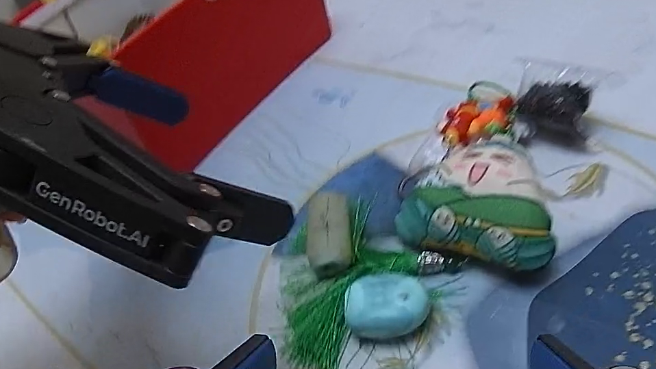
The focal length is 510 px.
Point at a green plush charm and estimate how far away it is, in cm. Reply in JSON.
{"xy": [478, 205], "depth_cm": 23.5}
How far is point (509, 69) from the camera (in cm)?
36.6
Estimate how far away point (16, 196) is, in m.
0.104
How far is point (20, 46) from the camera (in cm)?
15.2
